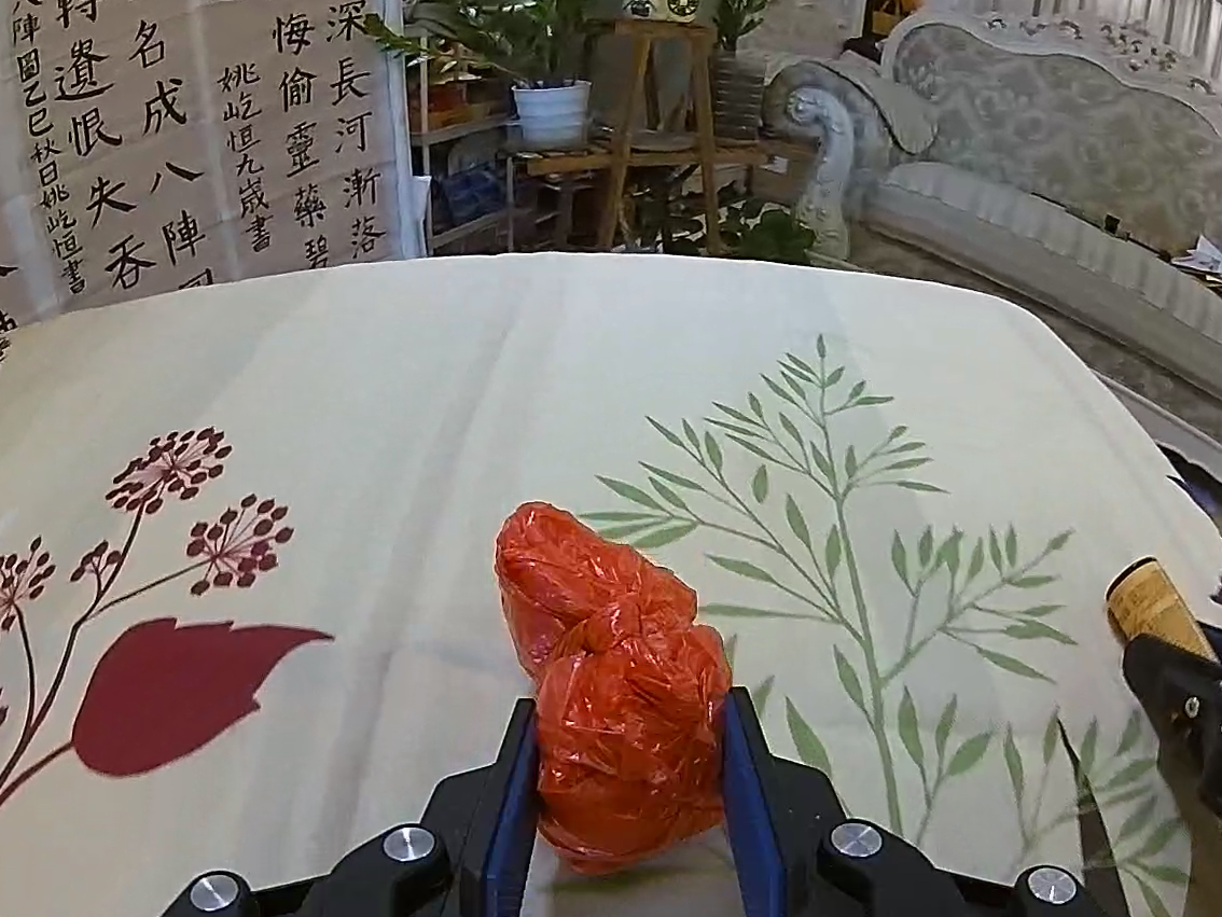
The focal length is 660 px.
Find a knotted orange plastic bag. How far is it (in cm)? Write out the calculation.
Location: (611, 682)
Edge pixels: (535, 694), (726, 660)
Apparent size = √((726 - 535)² + (694 - 660)²) = 194 px
Actual size ≈ 3.4 cm
Distance = focal length · actual size / apparent size = 660 · 3.4 / 194 = 11.6 cm
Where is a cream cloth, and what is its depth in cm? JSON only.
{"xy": [363, 391], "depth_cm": 24.6}
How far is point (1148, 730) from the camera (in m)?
0.149
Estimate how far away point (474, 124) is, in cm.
116.6
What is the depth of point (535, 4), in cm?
92.3
